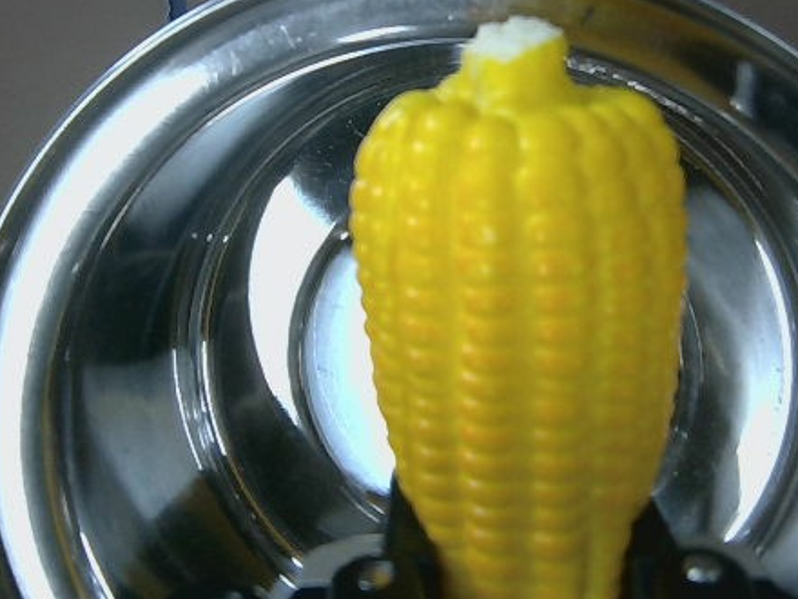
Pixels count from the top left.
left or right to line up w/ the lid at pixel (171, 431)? left
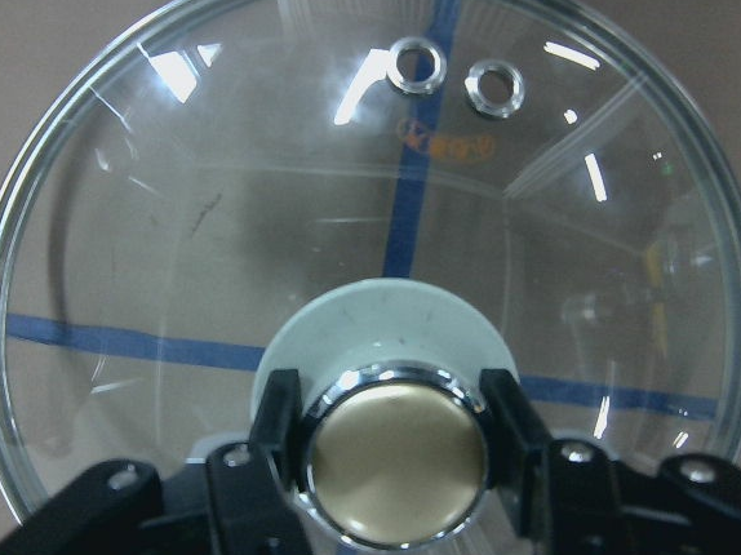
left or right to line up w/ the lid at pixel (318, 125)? left
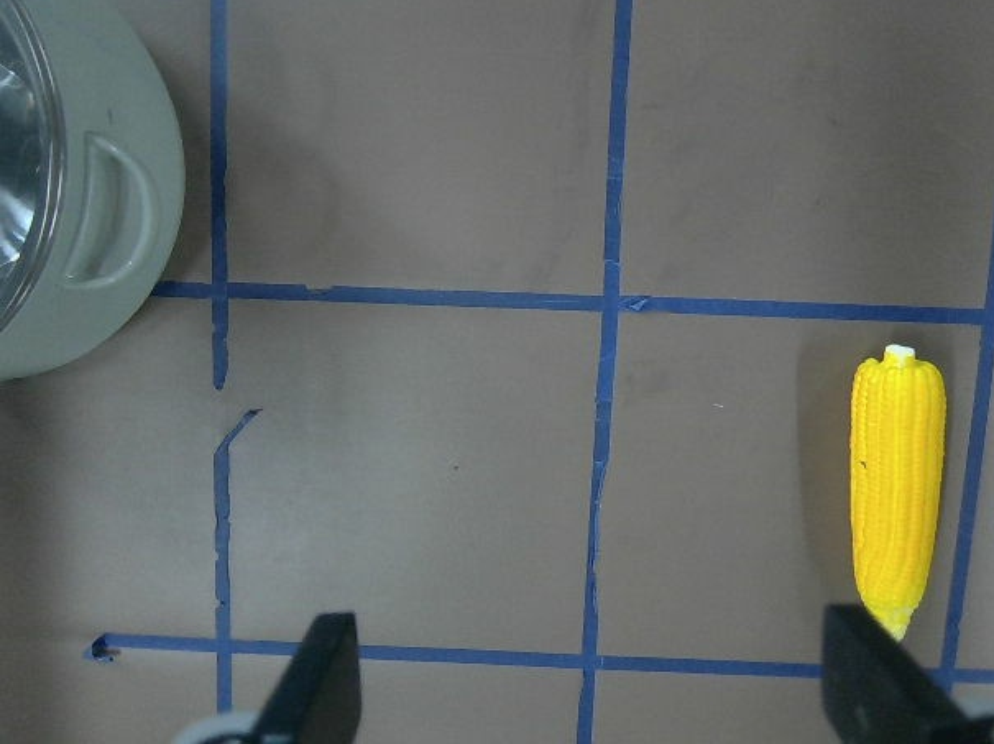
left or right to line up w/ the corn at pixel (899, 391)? right
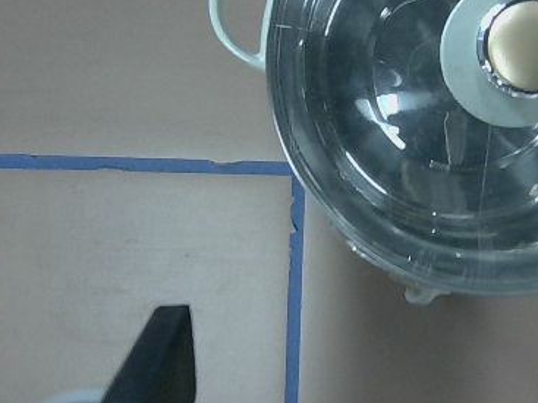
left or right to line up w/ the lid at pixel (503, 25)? right
